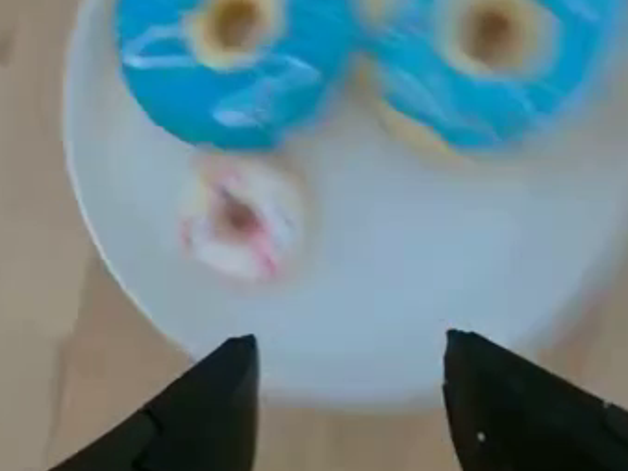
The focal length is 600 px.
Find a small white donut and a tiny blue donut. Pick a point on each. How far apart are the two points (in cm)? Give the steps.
Small white donut: at (241, 225), depth: about 20.1 cm
Tiny blue donut: at (238, 4), depth: about 18.3 cm
Offset in the image plane: about 6.7 cm
Depth offset = 20.1 - 18.3 = 1.8 cm
Straight-line distance = sqrt(offset in the image plane^2 + depth offset^2) = sqrt(6.7^2 + 1.8^2) = 6.9 cm
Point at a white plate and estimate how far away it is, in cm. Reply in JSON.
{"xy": [473, 249], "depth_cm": 21.5}
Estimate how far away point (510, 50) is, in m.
0.181
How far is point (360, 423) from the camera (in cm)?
23.7
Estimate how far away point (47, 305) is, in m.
0.241
